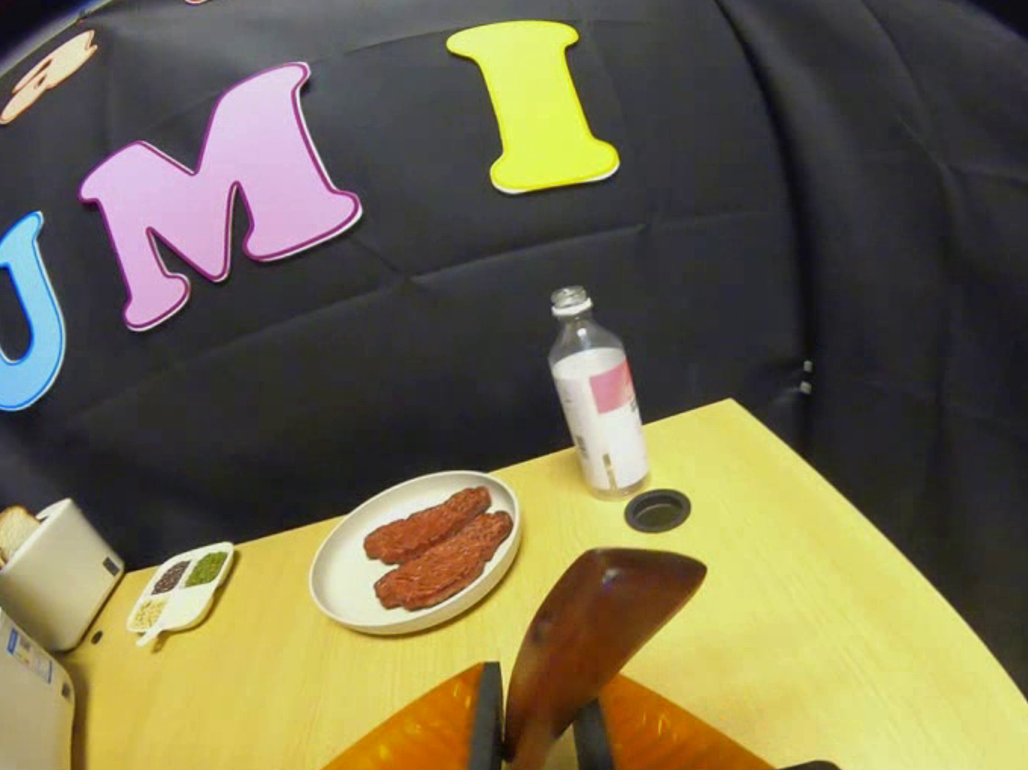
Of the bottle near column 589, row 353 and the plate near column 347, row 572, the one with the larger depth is the plate.
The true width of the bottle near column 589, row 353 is 6.1 centimeters.
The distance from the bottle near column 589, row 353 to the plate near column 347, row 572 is 31.6 centimeters.
